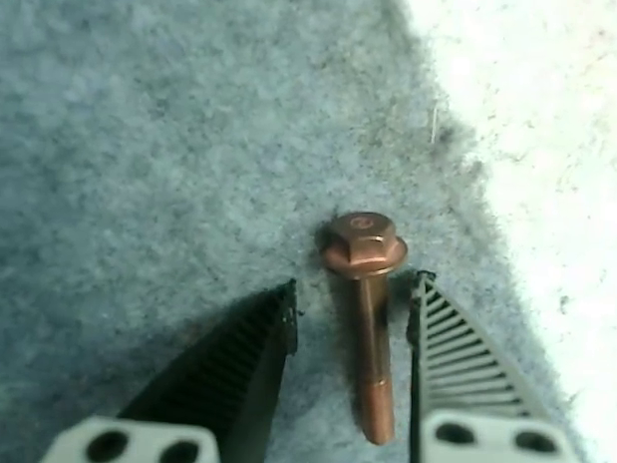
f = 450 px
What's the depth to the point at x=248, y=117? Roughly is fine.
10cm
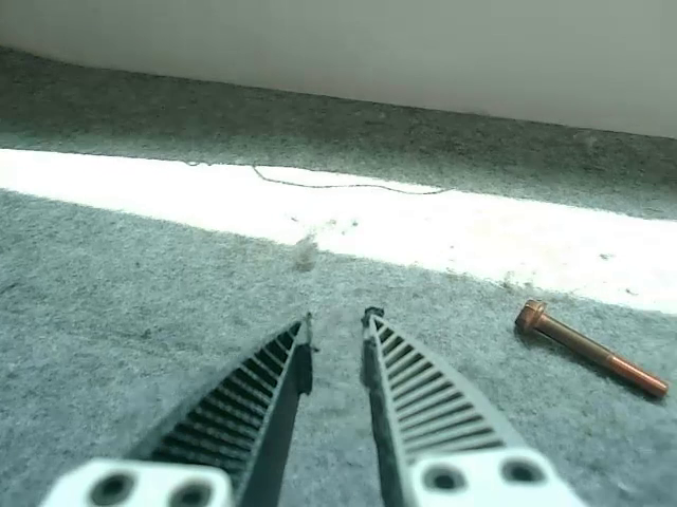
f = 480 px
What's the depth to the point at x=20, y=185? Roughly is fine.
34cm
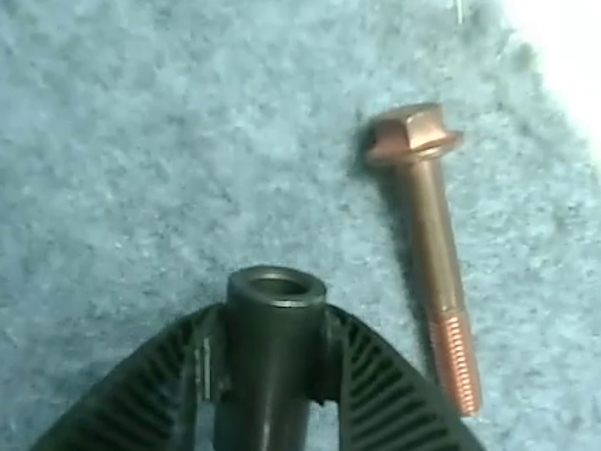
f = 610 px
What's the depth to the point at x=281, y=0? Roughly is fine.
13cm
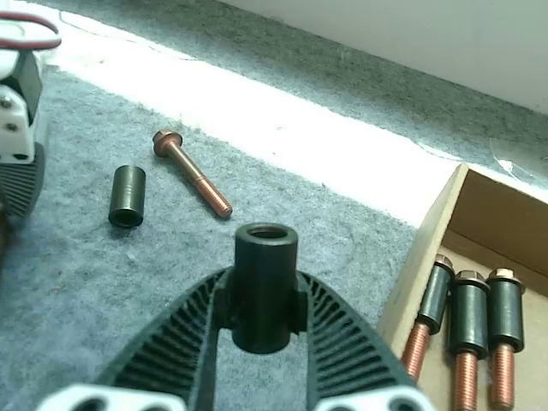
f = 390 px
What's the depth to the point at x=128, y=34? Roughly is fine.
36cm
